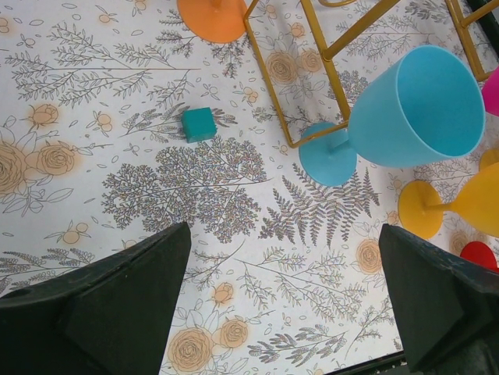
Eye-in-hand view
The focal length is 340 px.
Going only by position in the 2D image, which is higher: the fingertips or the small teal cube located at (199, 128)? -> The small teal cube located at (199, 128) is higher in the 2D image.
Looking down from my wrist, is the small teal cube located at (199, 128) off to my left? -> yep
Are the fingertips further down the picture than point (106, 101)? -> Yep.
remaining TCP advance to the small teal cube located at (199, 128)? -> 16.1 cm from the fingertips.
